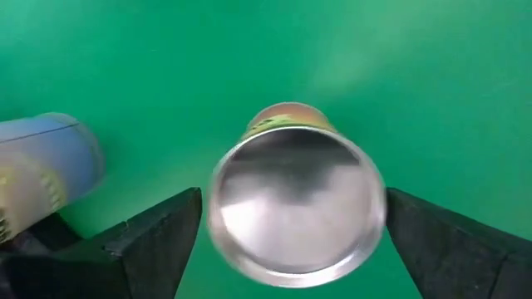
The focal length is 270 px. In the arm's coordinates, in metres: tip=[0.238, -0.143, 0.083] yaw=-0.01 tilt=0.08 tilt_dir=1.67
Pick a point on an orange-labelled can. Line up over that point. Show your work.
Orange-labelled can: at (296, 207)
Where the gripper would land: (293, 198)
Offset right in the image ≈ 0.000 m
Offset up in the image ≈ 0.000 m
Image right, in the arm's axes = (cos(yaw), sin(yaw)) = (cos(-0.01), sin(-0.01)) = (1.000, -0.010)
Image up, in the arm's axes = (-sin(yaw), cos(yaw)) = (0.010, 1.000)
Move = offset right × image right + offset up × image up = 0.000 × (1.000, -0.010) + 0.000 × (0.010, 1.000) = (0.000, 0.000) m
Target = tip + move = (0.238, -0.143) + (0.000, 0.000) = (0.238, -0.143) m
Distance to move = √(0.000² + 0.000²) = 0.000 m
Lined up before the move (within 0.02 m)? 0.000 < 0.02, so yes
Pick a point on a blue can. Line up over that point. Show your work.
Blue can: at (41, 179)
Where the gripper would land: (293, 198)
Offset right in the image ≈ -0.148 m
Offset up in the image ≈ -0.010 m (measured in the arm's xy plane; from this camera angle, the point appears above the landing spot)
Image right, in the arm's axes = (cos(yaw), sin(yaw)) = (cos(-0.01), sin(-0.01)) = (1.000, -0.010)
Image up, in the arm's axes = (-sin(yaw), cos(yaw)) = (0.010, 1.000)
Move = offset right × image right + offset up × image up = -0.148 × (1.000, -0.010) + (-0.010) × (0.010, 1.000) = (-0.148, -0.009) m
Target = tip + move = (0.238, -0.143) + (-0.148, -0.009) = (0.090, -0.152) m
Distance to move = √((-0.148)² + (-0.009)²) = 0.148 m
Lined up before the move (within 0.02 m)? 0.148 ≥ 0.02, so no
